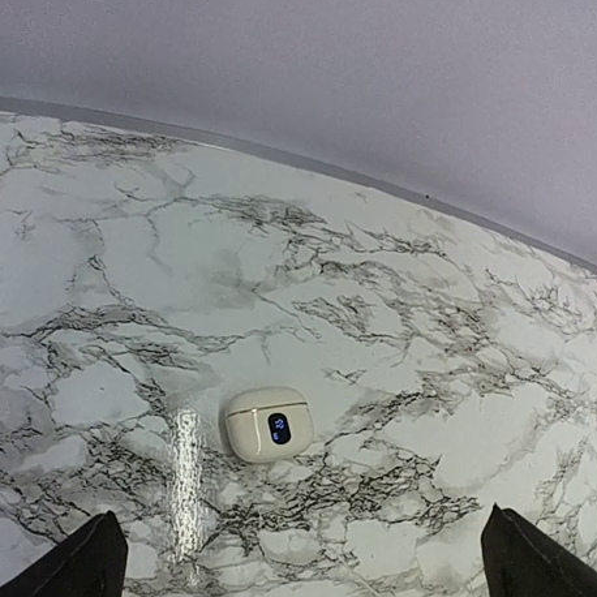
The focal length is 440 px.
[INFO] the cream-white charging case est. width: 51mm
